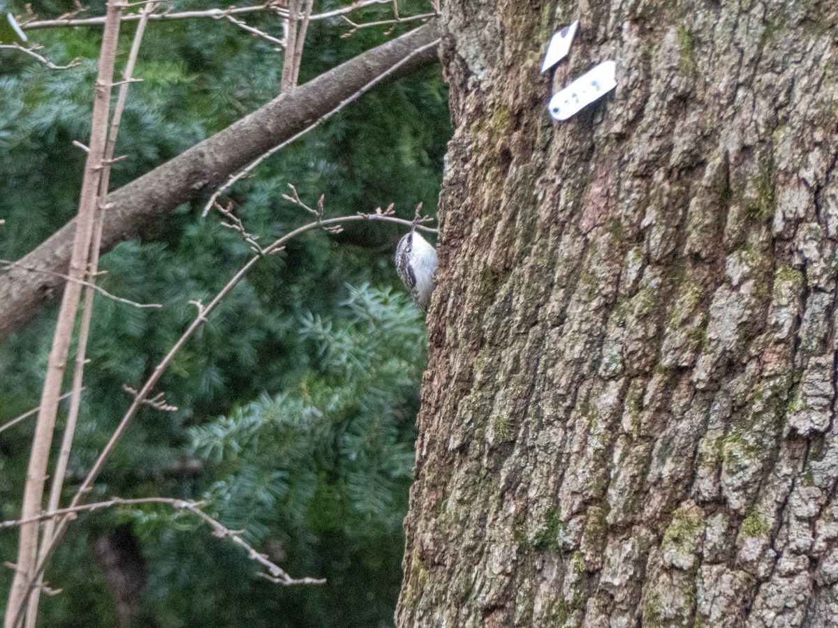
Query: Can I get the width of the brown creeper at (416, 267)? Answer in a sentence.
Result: The real-world width of the brown creeper at (416, 267) is close to 3.7 cm.
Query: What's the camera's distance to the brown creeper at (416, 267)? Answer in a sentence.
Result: The depth of the brown creeper at (416, 267) is 101.9 cm.
